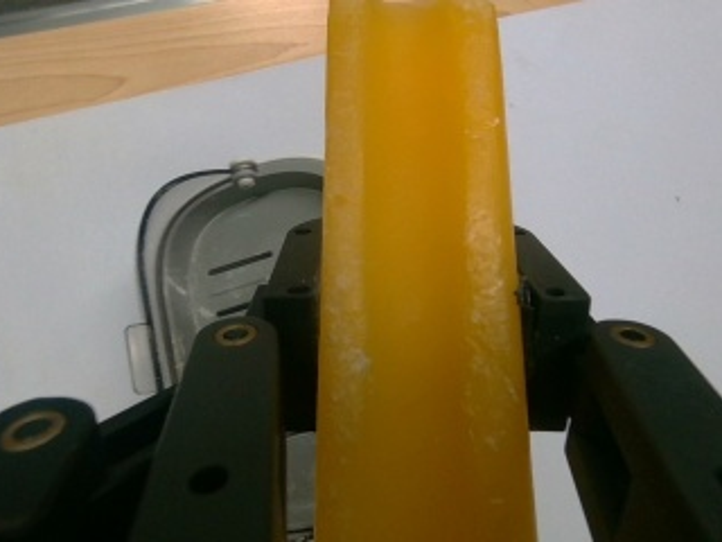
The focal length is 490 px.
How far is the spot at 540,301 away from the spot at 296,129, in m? approx. 0.179 meters
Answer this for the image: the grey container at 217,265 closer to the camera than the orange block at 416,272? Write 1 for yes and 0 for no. 0
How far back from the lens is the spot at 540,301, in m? approx. 0.079 meters
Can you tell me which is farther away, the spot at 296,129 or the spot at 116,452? the spot at 296,129
